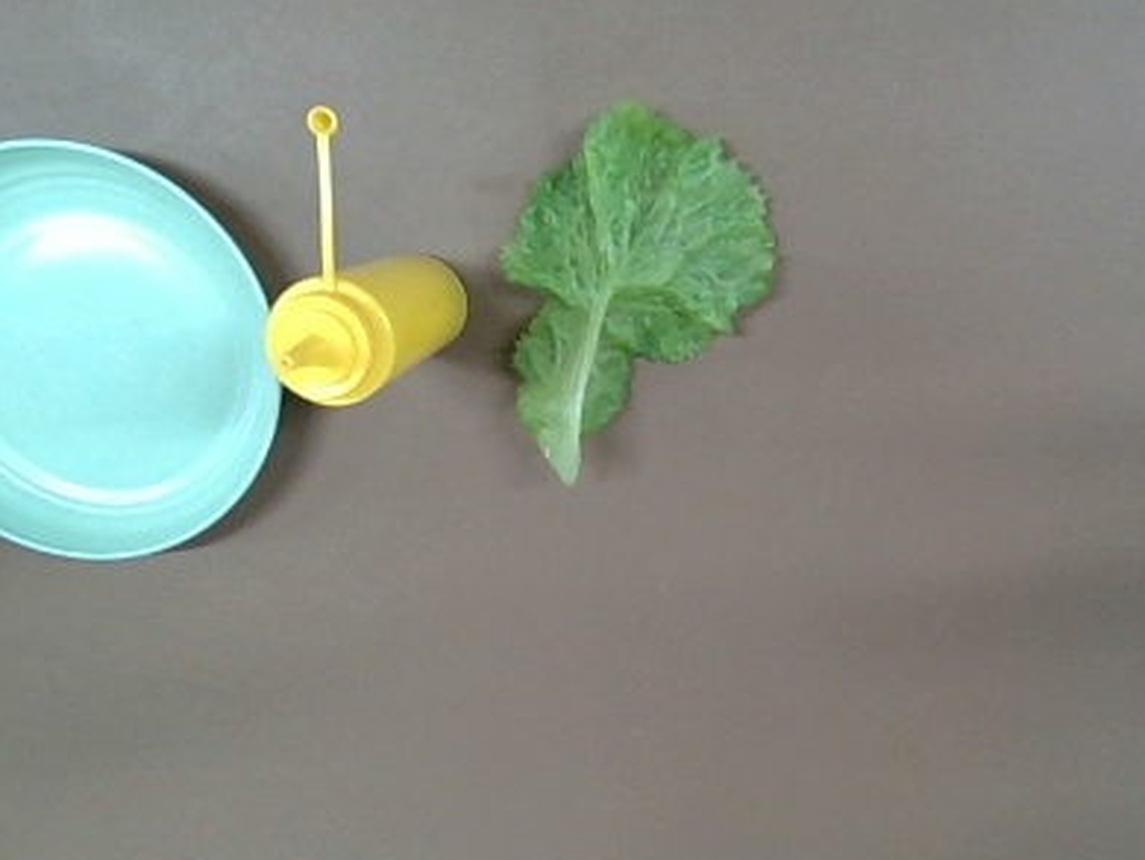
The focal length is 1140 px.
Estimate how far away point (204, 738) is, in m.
0.615
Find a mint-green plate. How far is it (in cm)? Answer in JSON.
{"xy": [66, 365], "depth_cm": 55.4}
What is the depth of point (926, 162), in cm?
53.4
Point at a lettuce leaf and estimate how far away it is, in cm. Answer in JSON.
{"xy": [647, 239], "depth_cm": 52.6}
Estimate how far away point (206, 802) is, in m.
0.626
